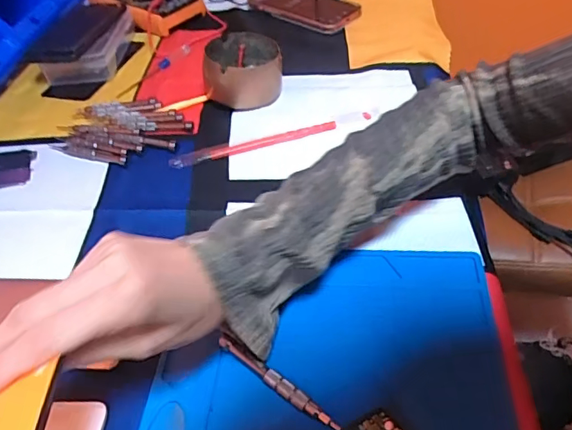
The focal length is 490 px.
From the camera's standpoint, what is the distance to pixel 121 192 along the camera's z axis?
0.467m

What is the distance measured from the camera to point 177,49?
2.124 feet

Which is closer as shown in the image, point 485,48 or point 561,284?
point 485,48

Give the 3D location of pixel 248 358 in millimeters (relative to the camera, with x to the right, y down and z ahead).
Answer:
(-25, 95, 321)

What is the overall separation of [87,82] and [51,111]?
63mm

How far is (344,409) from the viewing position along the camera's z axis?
0.976ft

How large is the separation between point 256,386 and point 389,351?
93mm

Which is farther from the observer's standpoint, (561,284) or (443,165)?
(561,284)

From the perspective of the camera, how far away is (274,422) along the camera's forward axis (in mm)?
298

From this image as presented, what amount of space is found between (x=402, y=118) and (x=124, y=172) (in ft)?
0.924

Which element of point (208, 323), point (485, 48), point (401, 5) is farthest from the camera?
point (401, 5)

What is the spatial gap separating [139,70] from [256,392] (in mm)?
465

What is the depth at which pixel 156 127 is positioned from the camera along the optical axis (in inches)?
20.67

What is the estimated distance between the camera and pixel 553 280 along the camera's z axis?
0.755 meters

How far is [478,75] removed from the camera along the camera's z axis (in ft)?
1.157

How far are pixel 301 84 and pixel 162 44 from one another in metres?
0.225

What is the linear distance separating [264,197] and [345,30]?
1.409 ft

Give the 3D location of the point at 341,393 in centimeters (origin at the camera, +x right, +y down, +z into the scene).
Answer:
(3.5, 11.3, 30.6)

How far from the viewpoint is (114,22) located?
0.692 meters

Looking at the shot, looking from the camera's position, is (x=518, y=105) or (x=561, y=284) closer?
(x=518, y=105)

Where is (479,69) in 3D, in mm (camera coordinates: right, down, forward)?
(140, -106, 354)

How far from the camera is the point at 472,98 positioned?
35.2 cm

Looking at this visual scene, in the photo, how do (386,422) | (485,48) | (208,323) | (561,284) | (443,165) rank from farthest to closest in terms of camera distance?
1. (561,284)
2. (485,48)
3. (443,165)
4. (208,323)
5. (386,422)
